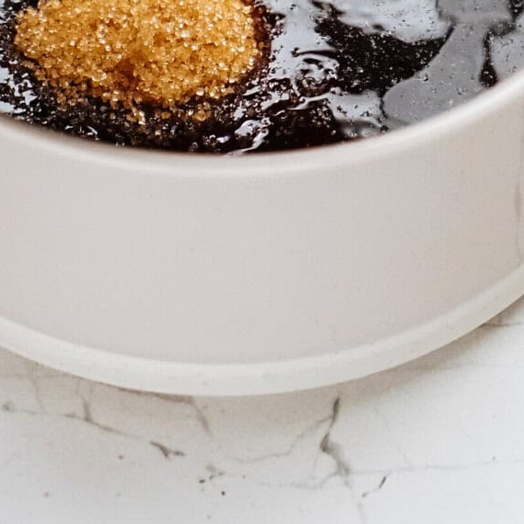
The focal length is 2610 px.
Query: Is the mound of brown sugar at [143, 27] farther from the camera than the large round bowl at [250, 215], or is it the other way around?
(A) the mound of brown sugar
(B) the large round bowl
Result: A
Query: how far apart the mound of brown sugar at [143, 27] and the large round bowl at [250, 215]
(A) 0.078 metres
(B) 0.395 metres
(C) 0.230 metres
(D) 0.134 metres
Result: A
